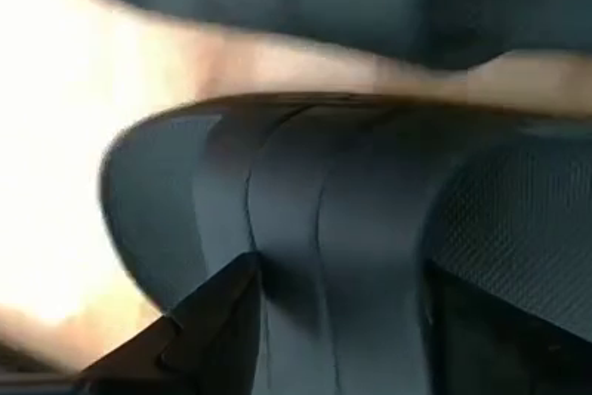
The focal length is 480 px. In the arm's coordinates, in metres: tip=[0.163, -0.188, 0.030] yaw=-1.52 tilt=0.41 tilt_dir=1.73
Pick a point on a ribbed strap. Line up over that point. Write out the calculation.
Ribbed strap: at (367, 241)
Going straight down, the gripper lands at: (326, 270)
Error right in the image: about 0.011 m
Error up in the image: about 0.011 m
Image right, in the arm's axes = (cos(yaw), sin(yaw)) = (cos(-1.52), sin(-1.52)) = (0.051, -0.999)
Image up, in the arm's axes = (-sin(yaw), cos(yaw)) = (0.999, 0.051)
Move = error right * image right + error up * image up = 0.011 * (0.051, -0.999) + 0.011 * (0.999, 0.051) = (0.012, -0.010) m
New position = tip + move = (0.163, -0.188) + (0.012, -0.010) = (0.175, -0.198) m
Distance to move = sqrt(0.012^2 + (-0.010)^2) = 0.016 m
Lined up before moving (within 0.02 m)? 0.016 < 0.02, so yes
